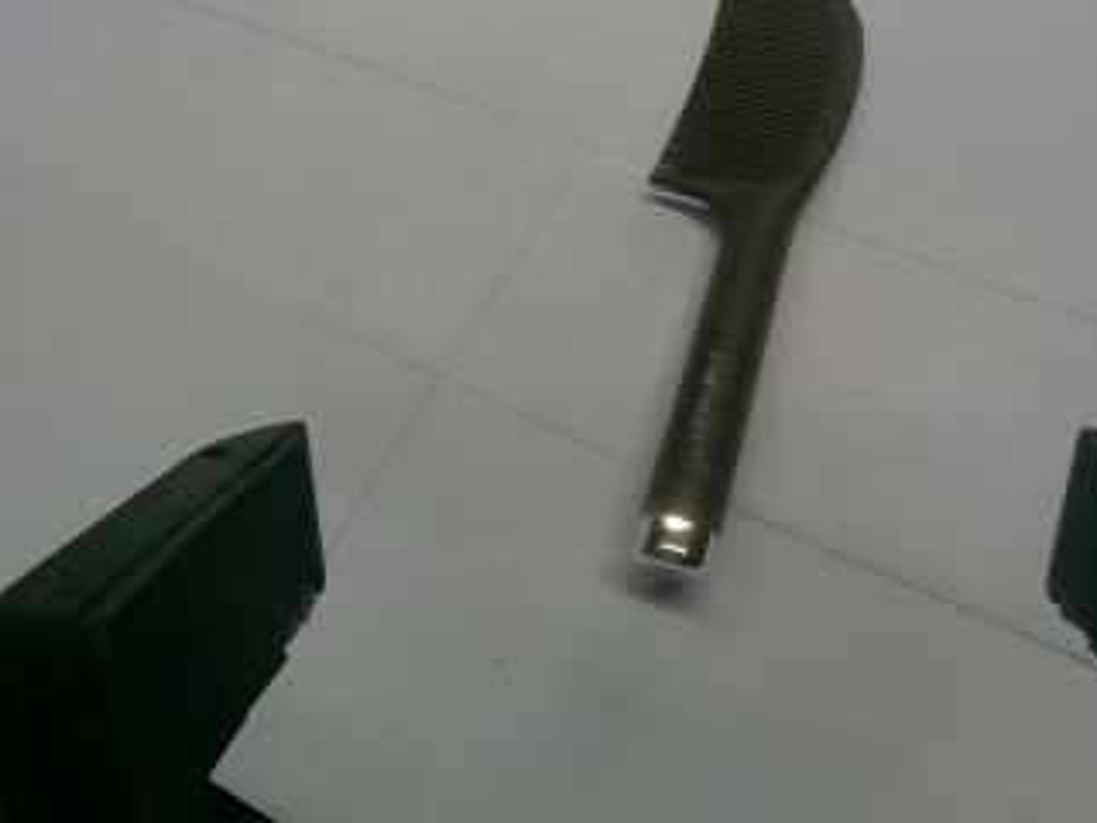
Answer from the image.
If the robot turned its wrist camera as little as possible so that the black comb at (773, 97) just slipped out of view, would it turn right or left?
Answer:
left
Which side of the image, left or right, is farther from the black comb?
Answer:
left
